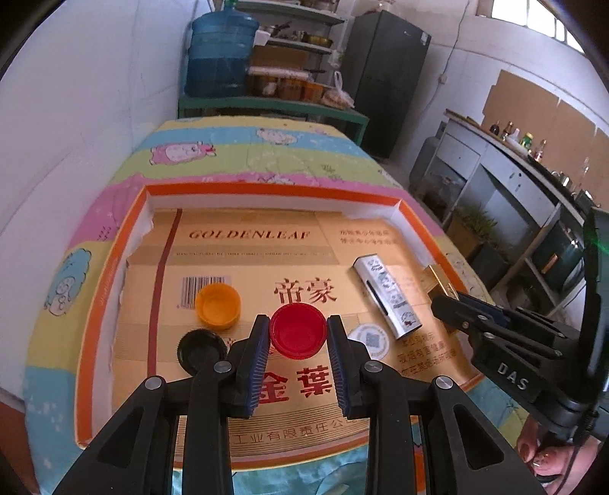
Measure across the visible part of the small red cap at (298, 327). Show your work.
True size ≈ 3.1 cm
Endpoints: (298, 302), (298, 359)
Size in the image = 359 - 302 = 57 px
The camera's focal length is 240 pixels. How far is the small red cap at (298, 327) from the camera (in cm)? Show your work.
Depth = focal length * true size / size in the image = 240 * 3.1 / 57 = 13.1 cm
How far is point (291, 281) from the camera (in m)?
0.182
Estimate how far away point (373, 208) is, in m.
0.276
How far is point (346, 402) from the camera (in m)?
0.069
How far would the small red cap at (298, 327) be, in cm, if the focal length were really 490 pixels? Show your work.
Depth = focal length * true size / size in the image = 490 * 3.1 / 57 = 26.6 cm
